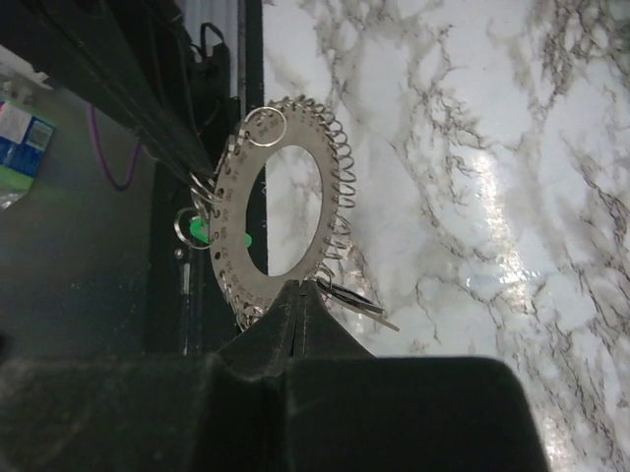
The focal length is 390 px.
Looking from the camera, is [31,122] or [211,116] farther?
[31,122]

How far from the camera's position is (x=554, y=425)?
27.4cm

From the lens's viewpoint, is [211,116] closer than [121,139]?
Yes

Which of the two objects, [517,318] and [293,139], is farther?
[517,318]

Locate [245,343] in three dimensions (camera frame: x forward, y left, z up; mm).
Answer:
(86, 16, -23)

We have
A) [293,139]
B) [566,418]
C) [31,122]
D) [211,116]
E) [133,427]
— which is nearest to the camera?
[133,427]

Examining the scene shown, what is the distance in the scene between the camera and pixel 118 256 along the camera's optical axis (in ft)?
1.606

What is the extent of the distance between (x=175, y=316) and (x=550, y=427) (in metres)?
0.363

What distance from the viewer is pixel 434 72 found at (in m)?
0.389

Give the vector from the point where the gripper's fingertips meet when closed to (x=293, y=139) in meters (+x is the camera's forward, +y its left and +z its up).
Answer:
(0.074, 0.008, 0.077)

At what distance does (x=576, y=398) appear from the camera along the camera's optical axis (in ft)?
0.897

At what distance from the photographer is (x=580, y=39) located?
1.120 feet

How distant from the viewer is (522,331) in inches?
11.73

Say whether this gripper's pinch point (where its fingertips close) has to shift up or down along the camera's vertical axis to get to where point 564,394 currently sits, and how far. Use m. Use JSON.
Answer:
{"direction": "down", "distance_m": 0.094}

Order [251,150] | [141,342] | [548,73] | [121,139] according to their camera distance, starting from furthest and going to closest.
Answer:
1. [121,139]
2. [141,342]
3. [548,73]
4. [251,150]

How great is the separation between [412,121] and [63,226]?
498 millimetres

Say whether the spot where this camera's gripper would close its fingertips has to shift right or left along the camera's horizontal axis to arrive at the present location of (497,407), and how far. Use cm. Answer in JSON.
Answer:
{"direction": "right", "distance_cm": 2.1}

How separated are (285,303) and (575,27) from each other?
0.396 metres

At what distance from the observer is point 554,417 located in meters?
0.275

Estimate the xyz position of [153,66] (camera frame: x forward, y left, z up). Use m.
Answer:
(0.169, 0.073, 0.076)

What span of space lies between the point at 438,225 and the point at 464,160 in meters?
0.065

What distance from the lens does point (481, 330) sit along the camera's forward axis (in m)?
0.309

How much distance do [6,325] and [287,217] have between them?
1.483 feet

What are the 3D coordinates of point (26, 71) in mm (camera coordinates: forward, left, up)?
(615, 469, 269)

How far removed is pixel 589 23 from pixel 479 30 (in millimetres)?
91

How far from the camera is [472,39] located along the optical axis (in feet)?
1.254

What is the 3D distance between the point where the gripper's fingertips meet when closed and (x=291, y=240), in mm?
252
